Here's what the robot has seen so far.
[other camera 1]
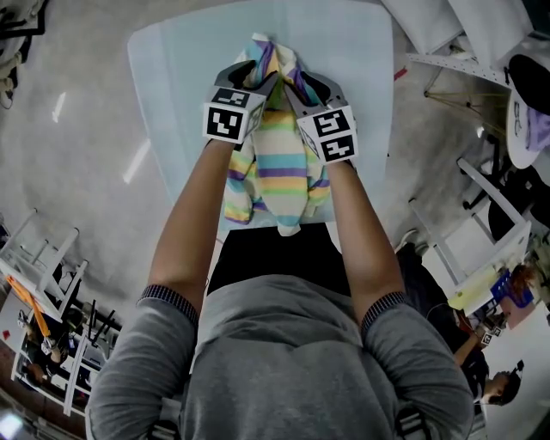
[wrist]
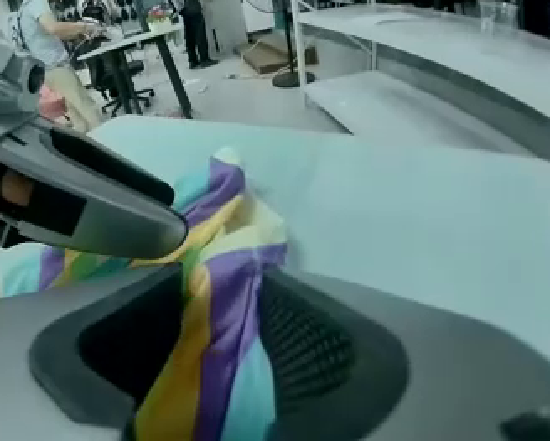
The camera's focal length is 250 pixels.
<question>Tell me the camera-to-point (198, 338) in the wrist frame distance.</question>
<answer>0.11 m</answer>
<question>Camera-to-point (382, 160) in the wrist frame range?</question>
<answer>0.22 m</answer>
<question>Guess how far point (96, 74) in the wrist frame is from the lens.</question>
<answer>1.75 m</answer>
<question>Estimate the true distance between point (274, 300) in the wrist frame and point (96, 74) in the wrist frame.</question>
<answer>2.74 m</answer>
